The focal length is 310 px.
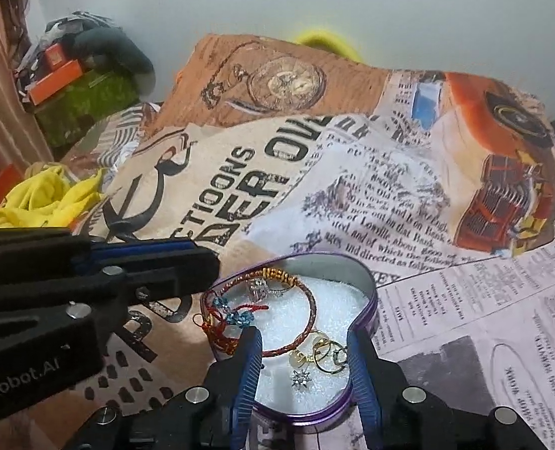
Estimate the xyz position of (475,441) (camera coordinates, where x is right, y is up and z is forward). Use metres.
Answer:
(0.050, -0.054, 0.052)

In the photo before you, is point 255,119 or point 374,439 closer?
point 374,439

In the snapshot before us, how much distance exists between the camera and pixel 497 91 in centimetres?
45.0

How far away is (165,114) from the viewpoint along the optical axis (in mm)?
529

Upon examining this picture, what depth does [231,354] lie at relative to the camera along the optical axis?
145mm

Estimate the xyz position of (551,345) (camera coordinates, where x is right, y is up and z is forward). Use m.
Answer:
(0.173, -0.071, 0.127)

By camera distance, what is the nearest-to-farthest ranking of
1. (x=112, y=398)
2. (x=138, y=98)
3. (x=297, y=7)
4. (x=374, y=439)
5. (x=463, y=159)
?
1. (x=374, y=439)
2. (x=112, y=398)
3. (x=463, y=159)
4. (x=297, y=7)
5. (x=138, y=98)

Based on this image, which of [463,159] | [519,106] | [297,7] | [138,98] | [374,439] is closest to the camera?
[374,439]

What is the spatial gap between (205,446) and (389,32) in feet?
4.416

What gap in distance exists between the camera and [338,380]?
0.133 metres

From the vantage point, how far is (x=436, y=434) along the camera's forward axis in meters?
0.053

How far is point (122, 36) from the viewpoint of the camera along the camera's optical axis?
1209mm

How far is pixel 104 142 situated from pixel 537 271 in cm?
113.3

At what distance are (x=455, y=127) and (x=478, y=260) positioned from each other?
0.973 feet

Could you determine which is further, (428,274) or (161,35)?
(161,35)

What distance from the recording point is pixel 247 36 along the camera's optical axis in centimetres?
56.5

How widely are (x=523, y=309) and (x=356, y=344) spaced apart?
0.142 metres

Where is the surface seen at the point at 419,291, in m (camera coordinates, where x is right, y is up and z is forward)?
(0.092, -0.042, 0.183)

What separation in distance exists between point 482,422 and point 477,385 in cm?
9.5

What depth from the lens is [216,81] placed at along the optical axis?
50.9cm

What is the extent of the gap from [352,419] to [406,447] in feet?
0.303

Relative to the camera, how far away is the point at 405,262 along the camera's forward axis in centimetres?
20.5

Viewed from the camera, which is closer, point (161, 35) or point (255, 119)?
point (255, 119)
